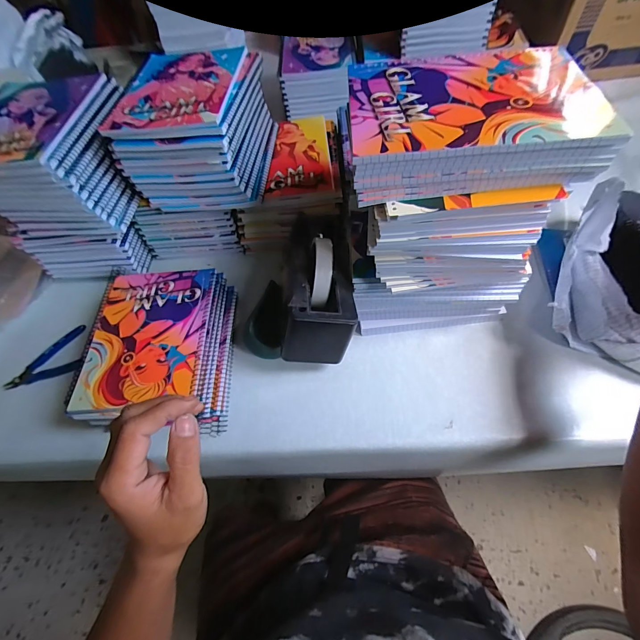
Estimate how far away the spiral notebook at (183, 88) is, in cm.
44.4
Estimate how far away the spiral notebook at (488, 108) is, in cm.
28.6
